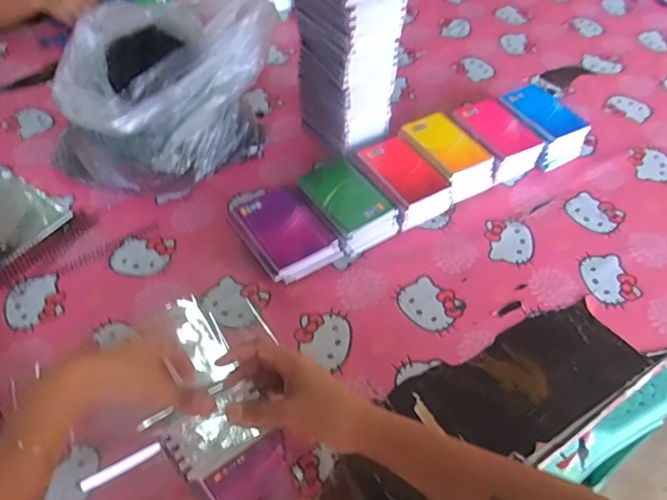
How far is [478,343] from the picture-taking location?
65.0cm

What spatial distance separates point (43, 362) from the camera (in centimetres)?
61.8

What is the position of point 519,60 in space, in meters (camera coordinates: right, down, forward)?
(0.387, -0.395, 1.064)

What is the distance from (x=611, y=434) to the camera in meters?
0.918

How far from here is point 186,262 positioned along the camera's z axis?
2.377 feet

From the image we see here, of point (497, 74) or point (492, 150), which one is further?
point (497, 74)

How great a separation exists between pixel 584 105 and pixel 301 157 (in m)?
0.565

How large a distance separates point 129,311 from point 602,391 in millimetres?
604

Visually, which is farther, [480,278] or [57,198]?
[57,198]

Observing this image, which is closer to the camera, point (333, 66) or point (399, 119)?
point (333, 66)

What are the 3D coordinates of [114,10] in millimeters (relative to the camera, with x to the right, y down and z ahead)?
(-304, -332, 709)

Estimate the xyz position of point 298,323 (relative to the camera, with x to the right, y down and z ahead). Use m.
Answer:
(-0.045, 0.095, 0.662)

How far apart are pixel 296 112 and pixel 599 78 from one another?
613mm

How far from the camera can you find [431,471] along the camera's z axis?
0.406 metres

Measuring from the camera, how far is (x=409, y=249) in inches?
29.23

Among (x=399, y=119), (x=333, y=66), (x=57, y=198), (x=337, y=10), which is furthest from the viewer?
(x=399, y=119)

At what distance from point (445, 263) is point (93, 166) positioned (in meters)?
0.532

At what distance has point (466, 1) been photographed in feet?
4.058

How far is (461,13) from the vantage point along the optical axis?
48.24 inches

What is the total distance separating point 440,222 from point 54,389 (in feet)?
1.836

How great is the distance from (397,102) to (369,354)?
0.545 meters

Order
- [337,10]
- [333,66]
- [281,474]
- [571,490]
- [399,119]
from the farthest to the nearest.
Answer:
[399,119], [333,66], [337,10], [281,474], [571,490]

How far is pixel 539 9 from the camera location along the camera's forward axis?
1.214 meters
